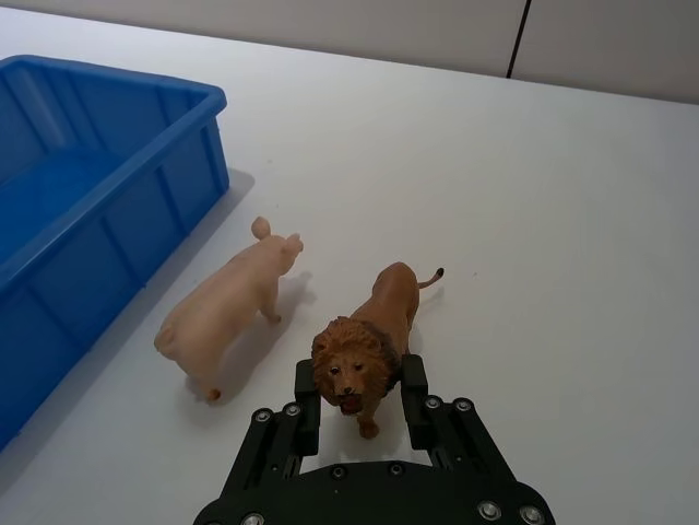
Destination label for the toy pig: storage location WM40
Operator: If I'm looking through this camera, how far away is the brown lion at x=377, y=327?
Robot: roughly 16.5 centimetres
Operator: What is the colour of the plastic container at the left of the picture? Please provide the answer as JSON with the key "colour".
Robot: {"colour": "blue"}
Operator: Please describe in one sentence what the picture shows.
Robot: The picture shows a black gripper positioned around a toy lion on a white surface, with a toy pig and a blue plastic container nearby.
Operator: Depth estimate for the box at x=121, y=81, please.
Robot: roughly 29.2 centimetres
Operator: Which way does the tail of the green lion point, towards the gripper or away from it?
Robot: Away from it, but the lion is brown.
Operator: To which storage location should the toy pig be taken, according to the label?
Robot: WM40
